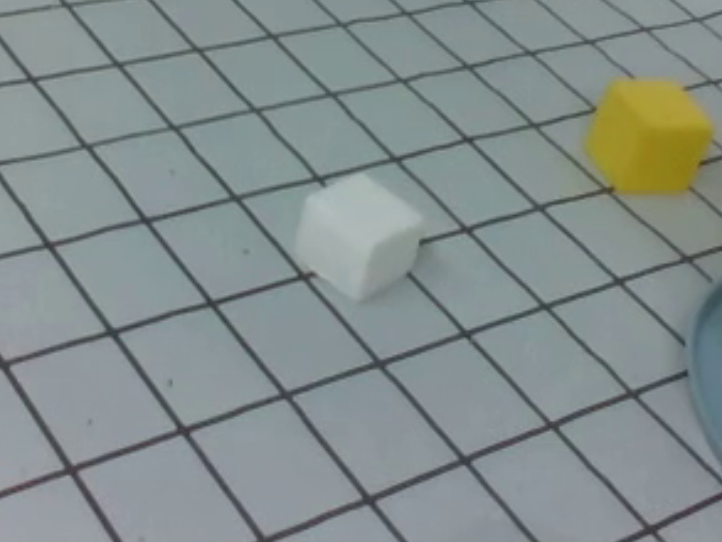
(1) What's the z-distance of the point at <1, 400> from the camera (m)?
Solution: about 0.468 metres
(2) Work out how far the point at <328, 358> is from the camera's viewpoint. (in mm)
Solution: about 520 millimetres
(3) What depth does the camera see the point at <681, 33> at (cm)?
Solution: about 76.3 centimetres
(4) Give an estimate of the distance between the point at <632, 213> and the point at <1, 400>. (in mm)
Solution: about 287 millimetres
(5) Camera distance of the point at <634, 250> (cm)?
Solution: about 61.2 centimetres
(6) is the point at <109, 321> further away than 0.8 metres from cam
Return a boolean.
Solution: false
